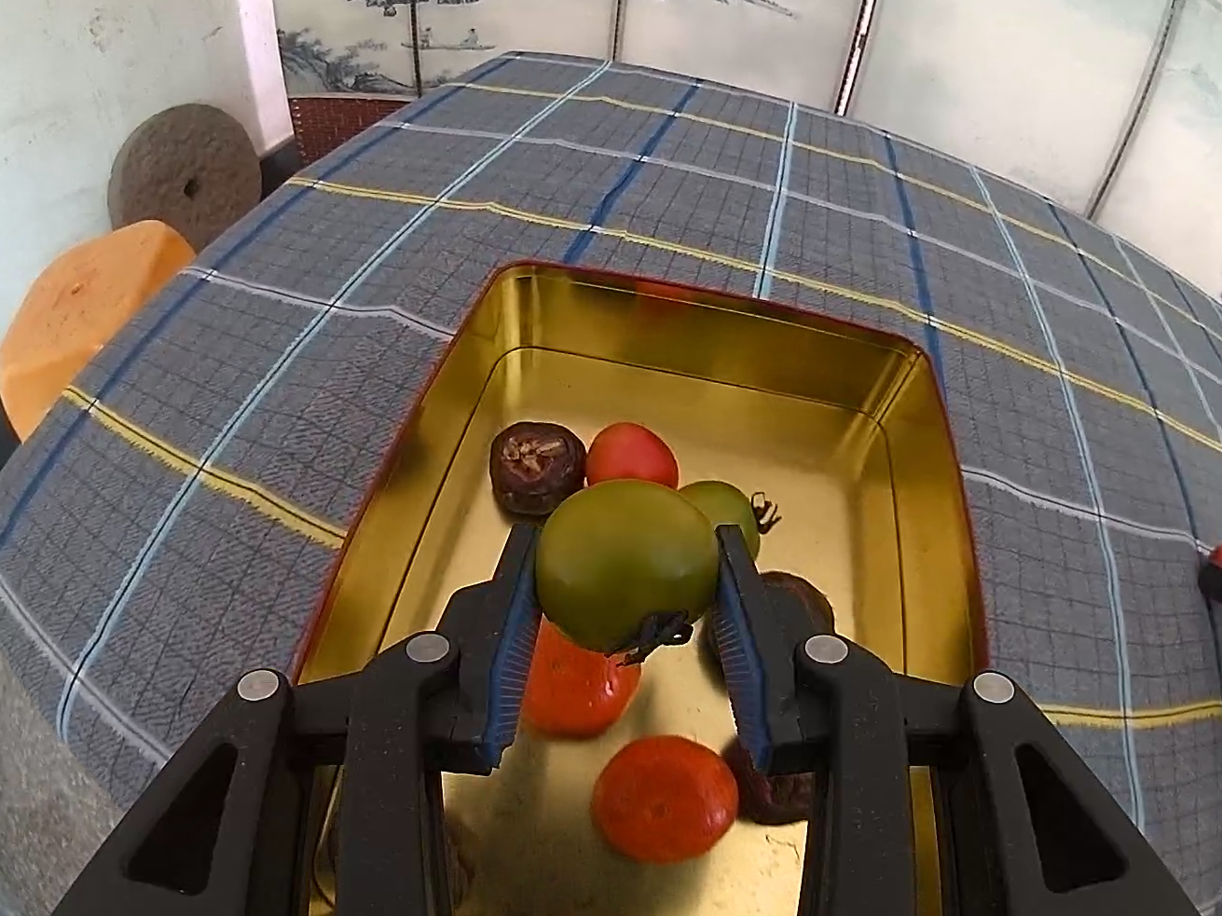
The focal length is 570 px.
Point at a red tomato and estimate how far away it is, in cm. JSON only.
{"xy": [623, 450], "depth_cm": 18.9}
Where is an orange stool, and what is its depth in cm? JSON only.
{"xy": [142, 248], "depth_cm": 55.2}
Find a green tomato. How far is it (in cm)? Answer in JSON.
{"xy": [623, 551], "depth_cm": 9.6}
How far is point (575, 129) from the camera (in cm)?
42.8
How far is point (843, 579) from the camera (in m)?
0.19
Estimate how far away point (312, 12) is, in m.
1.08
